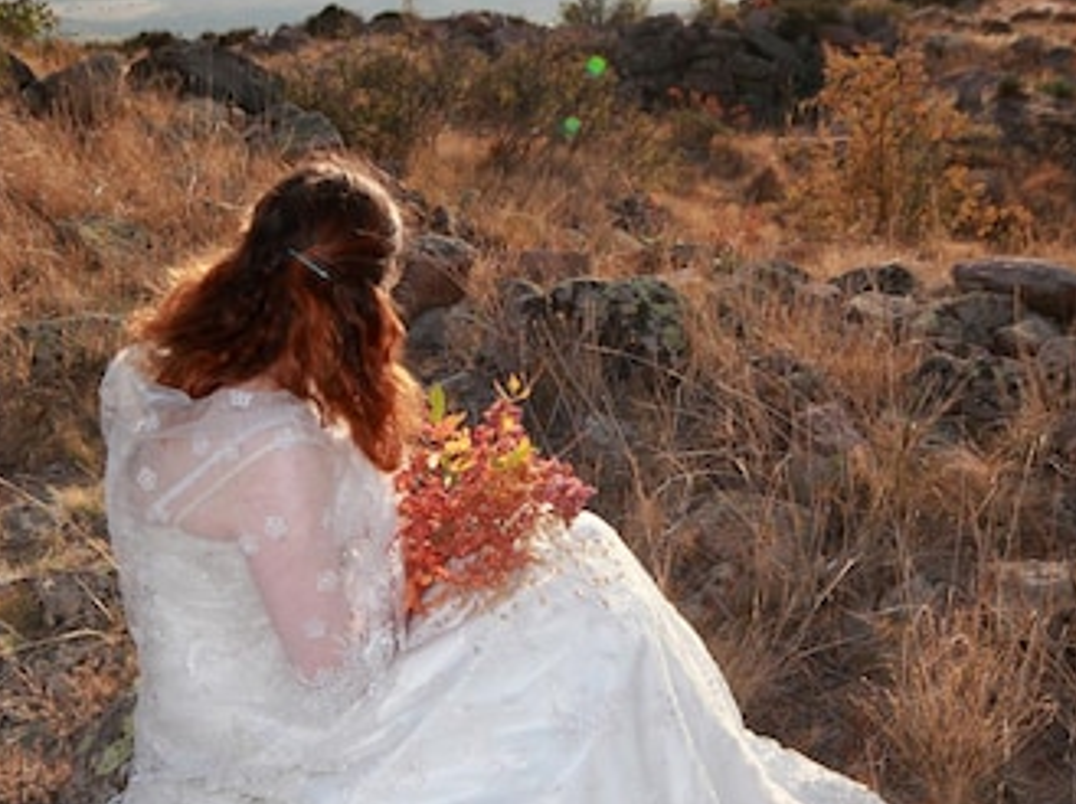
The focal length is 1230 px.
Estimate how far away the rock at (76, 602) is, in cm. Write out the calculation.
Endpoints: (35, 595), (117, 595)
True size ≈ 26.2 cm
Apparent size = 117 - 35 = 82 px
Depth = focal length * true size / apparent size = 1230 * 26.2 / 82 = 393.0 cm
